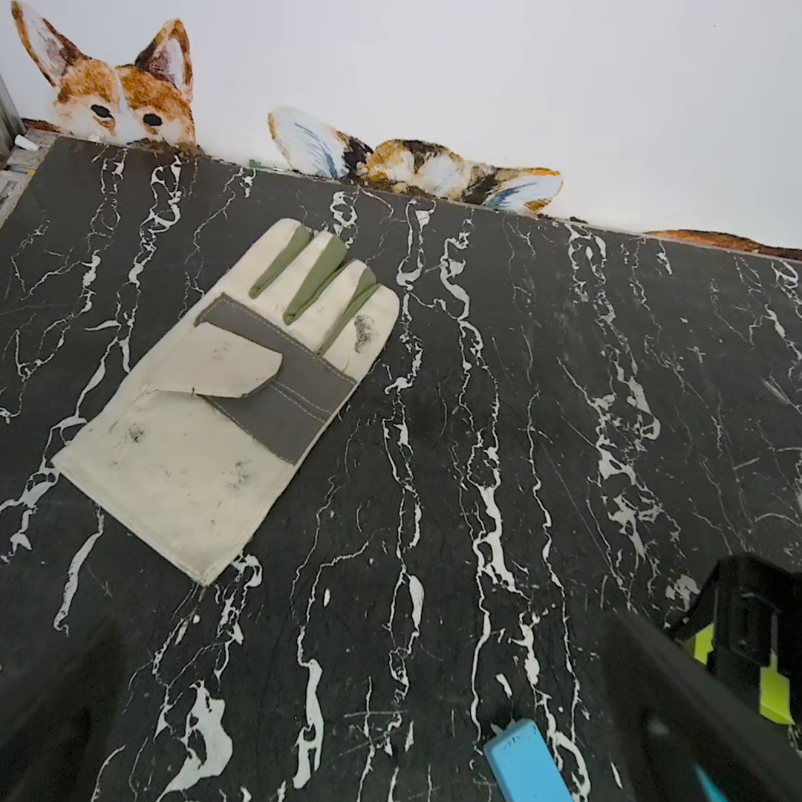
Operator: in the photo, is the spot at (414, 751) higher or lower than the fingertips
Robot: lower
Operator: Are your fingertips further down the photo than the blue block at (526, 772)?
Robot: no
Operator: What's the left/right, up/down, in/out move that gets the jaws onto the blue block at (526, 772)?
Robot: 8.1 cm right, 19.8 cm down, 7.2 cm forward
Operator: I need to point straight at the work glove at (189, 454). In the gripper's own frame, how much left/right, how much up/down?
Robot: 11.2 cm left, 10.7 cm down
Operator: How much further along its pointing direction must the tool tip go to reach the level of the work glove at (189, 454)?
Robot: 19.6 cm
